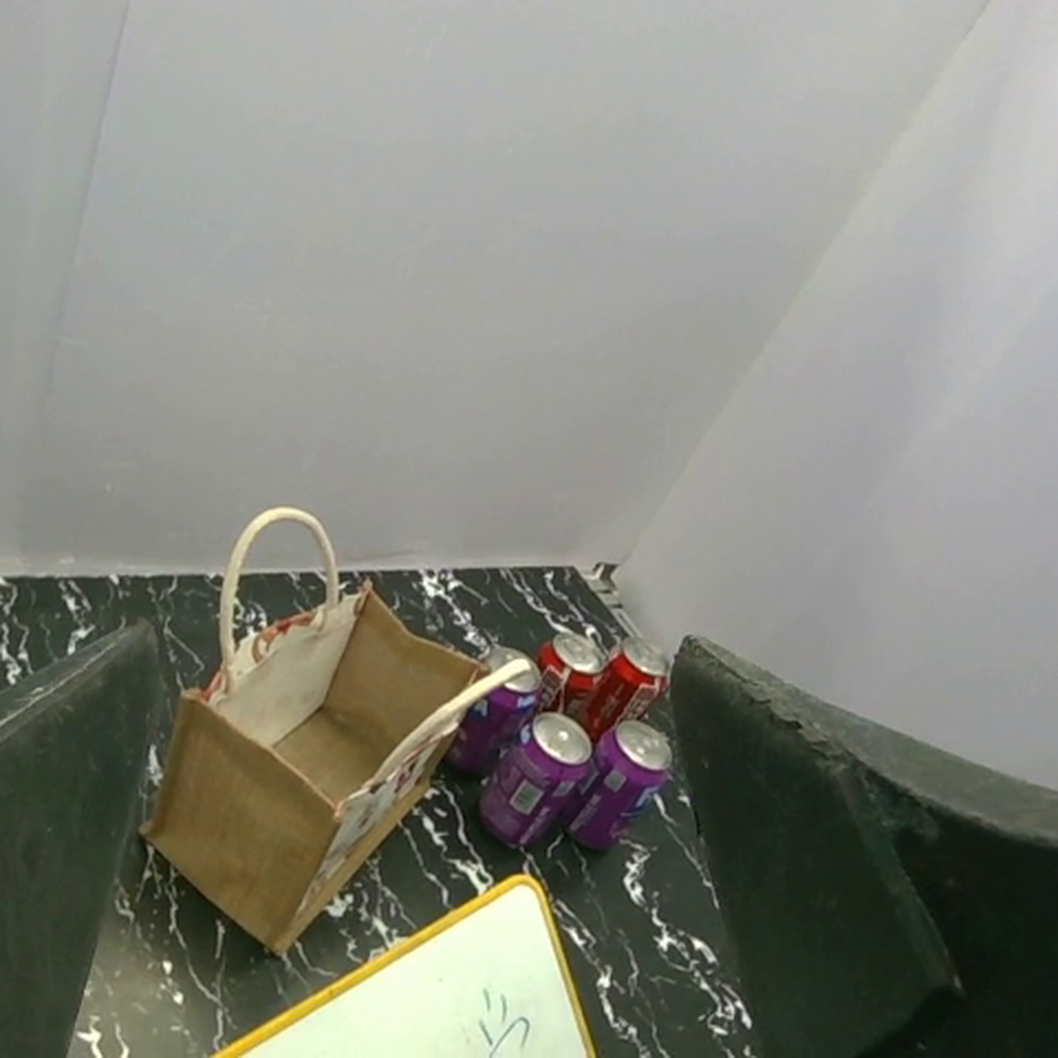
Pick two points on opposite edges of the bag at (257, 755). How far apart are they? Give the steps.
Physical size: about 25.1 cm
Edges: (171, 861), (382, 603)
Apparent size = sqrt((382 - 171)^2 + (861 - 603)^2) = 333 px
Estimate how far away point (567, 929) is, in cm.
71.5
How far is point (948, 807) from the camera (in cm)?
7.4
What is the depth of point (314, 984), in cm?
60.1
